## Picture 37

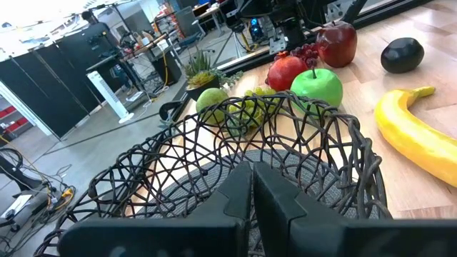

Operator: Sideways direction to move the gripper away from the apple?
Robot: left
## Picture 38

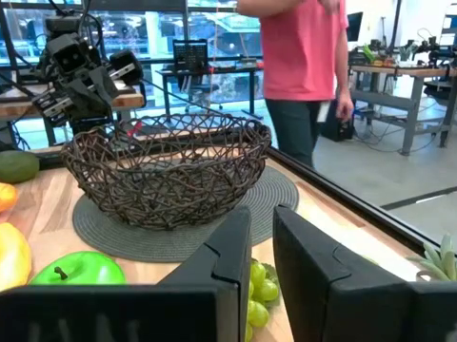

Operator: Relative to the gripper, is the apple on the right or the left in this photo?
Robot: left
